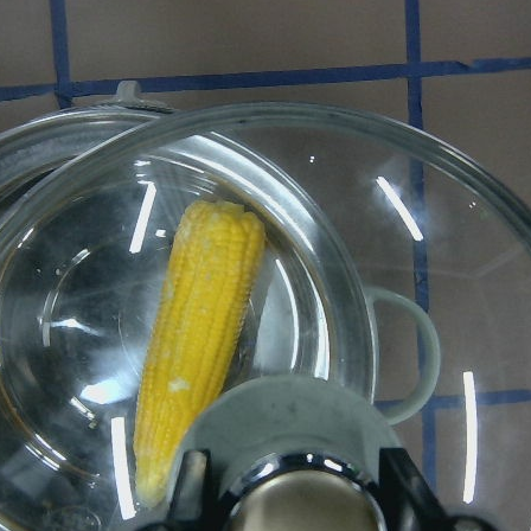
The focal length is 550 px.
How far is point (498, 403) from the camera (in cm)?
40.6
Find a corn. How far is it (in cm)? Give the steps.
Location: (197, 340)
Edge pixels: (149, 342), (230, 366)
Size in the image = √((230 − 149)² + (366 − 342)²) = 84 px
Real size ≈ 4.7 cm
Distance from the camera = focal length × real size ÷ size in the image = 550 × 4.7 ÷ 84 = 30.8 cm
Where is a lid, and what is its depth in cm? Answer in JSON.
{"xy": [466, 292], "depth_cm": 39.8}
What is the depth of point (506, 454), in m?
0.410
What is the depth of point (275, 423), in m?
0.153
